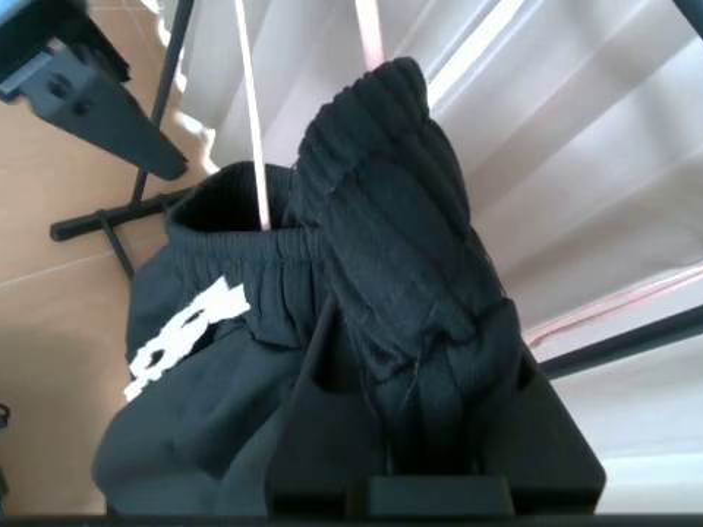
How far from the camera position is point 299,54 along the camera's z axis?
1024 millimetres

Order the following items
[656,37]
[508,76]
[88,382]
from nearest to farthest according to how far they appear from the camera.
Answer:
[656,37] < [508,76] < [88,382]

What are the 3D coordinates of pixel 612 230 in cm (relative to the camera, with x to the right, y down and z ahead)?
(35.9, -4.5, 62.9)

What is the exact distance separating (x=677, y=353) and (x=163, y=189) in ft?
4.194

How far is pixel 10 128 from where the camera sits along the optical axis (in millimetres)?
1258

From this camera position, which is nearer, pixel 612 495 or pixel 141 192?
pixel 612 495

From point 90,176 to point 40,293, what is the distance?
1.163 ft

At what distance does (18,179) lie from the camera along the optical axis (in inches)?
47.73

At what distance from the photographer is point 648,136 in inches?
21.84

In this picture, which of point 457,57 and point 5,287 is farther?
point 5,287

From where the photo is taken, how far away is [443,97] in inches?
30.74

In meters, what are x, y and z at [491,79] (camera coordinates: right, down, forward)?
(0.214, -0.282, 0.709)

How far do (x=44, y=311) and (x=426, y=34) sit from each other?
3.401ft

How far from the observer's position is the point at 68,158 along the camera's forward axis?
129.0 centimetres

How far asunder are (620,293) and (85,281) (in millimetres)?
1168

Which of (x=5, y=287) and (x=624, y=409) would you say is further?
(x=5, y=287)

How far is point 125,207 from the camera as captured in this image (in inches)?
50.72

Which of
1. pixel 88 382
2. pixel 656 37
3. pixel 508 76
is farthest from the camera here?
pixel 88 382

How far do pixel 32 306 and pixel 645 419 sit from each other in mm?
1261

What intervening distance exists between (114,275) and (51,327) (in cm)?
18.5

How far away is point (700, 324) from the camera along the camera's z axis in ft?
1.046

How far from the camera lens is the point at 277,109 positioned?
3.757 feet

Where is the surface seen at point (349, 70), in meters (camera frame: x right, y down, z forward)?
(-0.004, -0.377, 0.917)
